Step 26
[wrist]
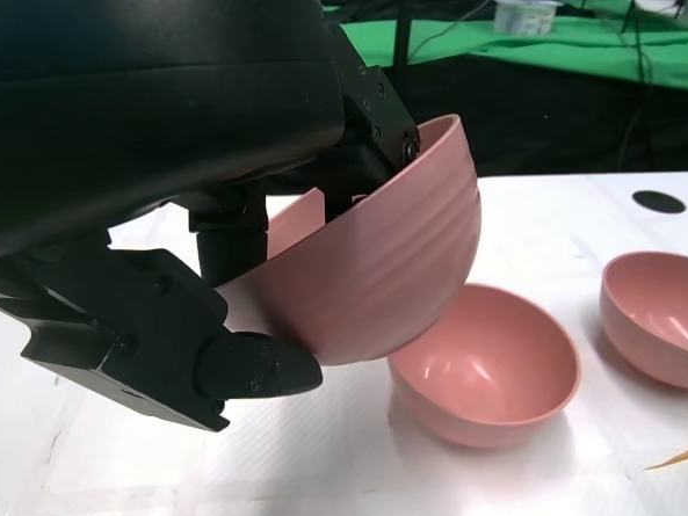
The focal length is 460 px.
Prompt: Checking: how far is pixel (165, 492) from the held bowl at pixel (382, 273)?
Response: About 21.4 cm apart.

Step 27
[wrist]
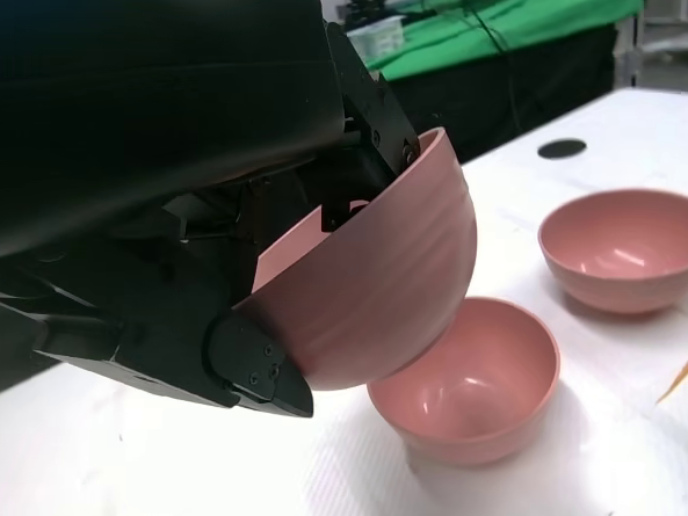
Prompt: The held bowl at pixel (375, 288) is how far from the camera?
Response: Roughly 12.1 cm from the viewpoint.

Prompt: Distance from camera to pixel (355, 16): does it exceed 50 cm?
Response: yes

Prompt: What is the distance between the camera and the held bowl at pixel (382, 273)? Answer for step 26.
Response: It's 12.6 cm away.

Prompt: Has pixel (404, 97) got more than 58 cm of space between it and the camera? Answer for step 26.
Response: yes

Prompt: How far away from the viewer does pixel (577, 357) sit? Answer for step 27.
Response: Around 32.7 cm.

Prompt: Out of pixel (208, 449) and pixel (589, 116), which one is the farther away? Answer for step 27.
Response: That's pixel (589, 116).

